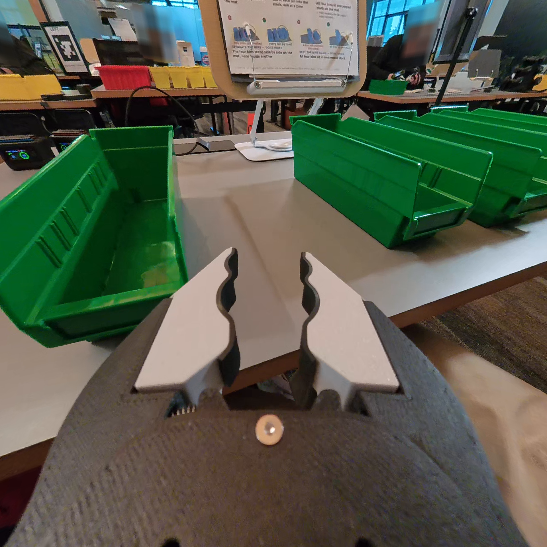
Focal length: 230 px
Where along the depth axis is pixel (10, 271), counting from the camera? Its depth is about 0.136 m.
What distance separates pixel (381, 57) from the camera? 2.478 m from the camera.
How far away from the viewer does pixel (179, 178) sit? About 0.456 m from the camera.
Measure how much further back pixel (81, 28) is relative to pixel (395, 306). by 4.583 m
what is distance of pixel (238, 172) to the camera Around 0.486 m.
